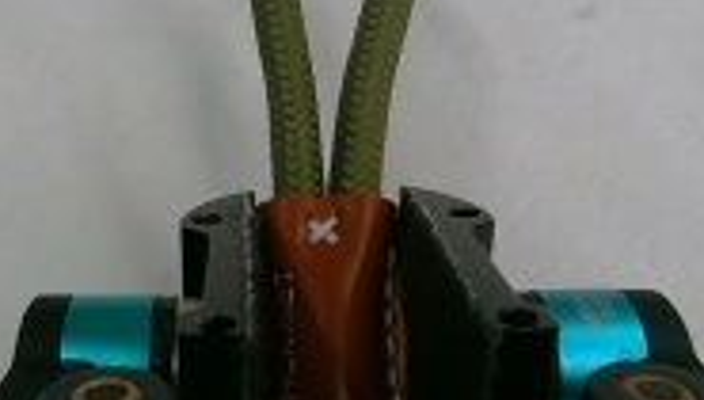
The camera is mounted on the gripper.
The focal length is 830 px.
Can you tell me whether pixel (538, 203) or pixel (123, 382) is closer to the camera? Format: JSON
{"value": "pixel (123, 382)"}
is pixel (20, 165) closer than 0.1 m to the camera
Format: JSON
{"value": false}
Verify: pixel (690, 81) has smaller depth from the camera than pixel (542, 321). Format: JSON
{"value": false}
